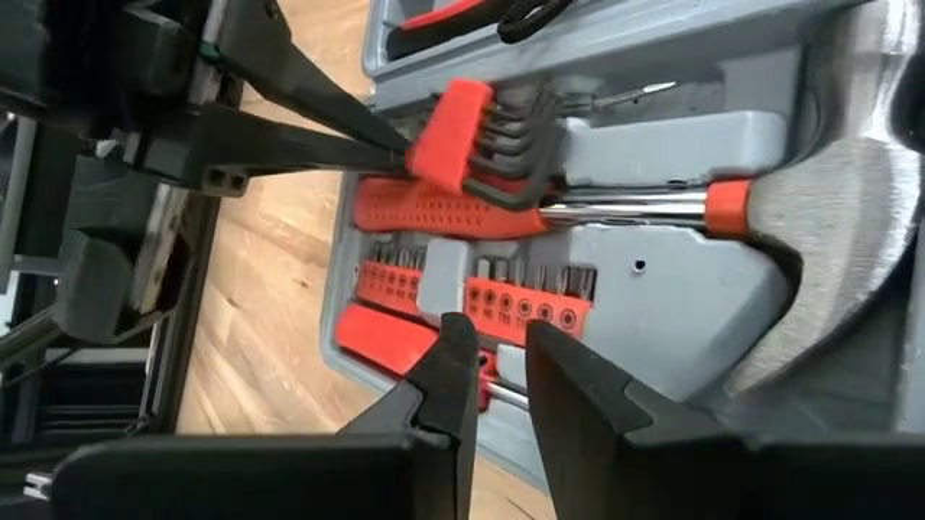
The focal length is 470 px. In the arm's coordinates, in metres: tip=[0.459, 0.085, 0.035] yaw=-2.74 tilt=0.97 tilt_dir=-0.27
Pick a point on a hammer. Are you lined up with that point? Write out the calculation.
Hammer: pixel (853, 247)
Spot straight below the gripper: (579, 343)
Offset right in the image ~ 0.062 m
Offset up in the image ~ 0.016 m
Image right, in the arm's axes = (cos(yaw), sin(yaw)) = (cos(-2.74), sin(-2.74)) = (-0.920, -0.391)
Image up, in the arm's axes = (-sin(yaw), cos(yaw)) = (0.391, -0.920)
Move = offset right * image right + offset up * image up = 0.062 * (-0.920, -0.391) + 0.016 * (0.391, -0.920) = (-0.051, -0.039) m
Target = tip + move = (0.459, 0.085) + (-0.051, -0.039) = (0.408, 0.046) m
Length of the move = sqrt((-0.051)**2 + (-0.039)**2) = 0.064 m
Lined up (within 0.02 m)? 0.064 >= 0.02, so no
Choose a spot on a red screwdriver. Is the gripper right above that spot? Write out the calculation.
Red screwdriver: pixel (390, 340)
Spot straight below the gripper: (579, 343)
Offset right in the image ~ -0.079 m
Offset up in the image ~ 0.002 m
Image right, in the arm's axes = (cos(yaw), sin(yaw)) = (cos(-2.74), sin(-2.74)) = (-0.920, -0.391)
Image up, in the arm's axes = (-sin(yaw), cos(yaw)) = (0.391, -0.920)
Move = offset right * image right + offset up * image up = -0.079 * (-0.920, -0.391) + 0.002 * (0.391, -0.920) = (0.073, 0.029) m
Target = tip + move = (0.459, 0.085) + (0.073, 0.029) = (0.532, 0.114) m
Length of the move = sqrt(0.073**2 + 0.029**2) = 0.079 m
Lined up (within 0.02 m)? 0.079 >= 0.02, so no
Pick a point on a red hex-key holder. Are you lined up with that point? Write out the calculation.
Red hex-key holder: pixel (419, 152)
Spot straight below the gripper: (579, 343)
Offset right in the image ~ -0.047 m
Offset up in the image ~ 0.065 m
Image right, in the arm's axes = (cos(yaw), sin(yaw)) = (cos(-2.74), sin(-2.74)) = (-0.920, -0.391)
Image up, in the arm's axes = (-sin(yaw), cos(yaw)) = (0.391, -0.920)
Move = offset right * image right + offset up * image up = -0.047 * (-0.920, -0.391) + 0.065 * (0.391, -0.920) = (0.069, -0.041) m
Target = tip + move = (0.459, 0.085) + (0.069, -0.041) = (0.528, 0.044) m
Length of the move = sqrt(0.069**2 + (-0.041)**2) = 0.080 m
Lined up (within 0.02 m)? 0.080 >= 0.02, so no
